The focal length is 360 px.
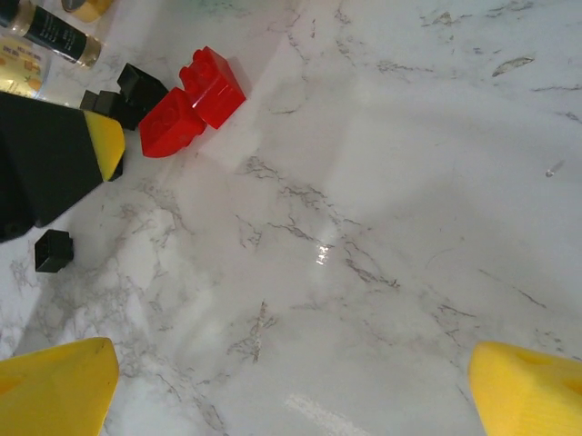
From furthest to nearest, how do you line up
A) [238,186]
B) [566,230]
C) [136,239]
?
1. [136,239]
2. [238,186]
3. [566,230]

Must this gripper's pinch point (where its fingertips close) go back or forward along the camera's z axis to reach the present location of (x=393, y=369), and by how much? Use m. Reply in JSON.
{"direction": "forward", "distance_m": 0.063}

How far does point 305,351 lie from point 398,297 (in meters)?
0.057

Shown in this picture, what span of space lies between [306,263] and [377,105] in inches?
3.57

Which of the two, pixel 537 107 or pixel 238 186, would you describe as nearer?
pixel 537 107

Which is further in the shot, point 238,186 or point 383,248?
point 238,186

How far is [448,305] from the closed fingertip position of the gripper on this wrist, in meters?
0.085

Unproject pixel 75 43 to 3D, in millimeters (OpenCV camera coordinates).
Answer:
(-236, -195, 389)

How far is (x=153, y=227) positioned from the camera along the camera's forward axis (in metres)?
0.283

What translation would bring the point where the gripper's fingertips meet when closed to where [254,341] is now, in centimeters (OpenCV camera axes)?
(-2.2, 3.3, 11.1)

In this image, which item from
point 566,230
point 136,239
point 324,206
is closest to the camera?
point 566,230

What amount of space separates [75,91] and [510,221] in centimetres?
48.2

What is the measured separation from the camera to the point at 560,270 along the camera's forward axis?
0.128 meters

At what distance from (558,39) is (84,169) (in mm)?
215

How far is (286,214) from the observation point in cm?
20.6

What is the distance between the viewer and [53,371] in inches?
2.82

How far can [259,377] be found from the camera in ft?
0.648

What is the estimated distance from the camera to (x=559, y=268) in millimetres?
128

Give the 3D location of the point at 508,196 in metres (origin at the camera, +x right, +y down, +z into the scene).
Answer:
(0.087, -0.010, 0.142)

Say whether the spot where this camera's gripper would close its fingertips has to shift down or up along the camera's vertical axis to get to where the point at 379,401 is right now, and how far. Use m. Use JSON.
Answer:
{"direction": "down", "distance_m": 0.044}

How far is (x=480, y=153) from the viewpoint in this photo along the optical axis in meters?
0.151

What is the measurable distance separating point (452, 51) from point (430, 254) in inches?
3.78

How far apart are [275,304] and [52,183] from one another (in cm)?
12.5

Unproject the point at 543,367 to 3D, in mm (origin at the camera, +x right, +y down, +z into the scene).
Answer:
(53, 31, 74)

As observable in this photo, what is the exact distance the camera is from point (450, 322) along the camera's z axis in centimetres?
14.6

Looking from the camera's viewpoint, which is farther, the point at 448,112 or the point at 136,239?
the point at 136,239

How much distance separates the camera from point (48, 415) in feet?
0.229
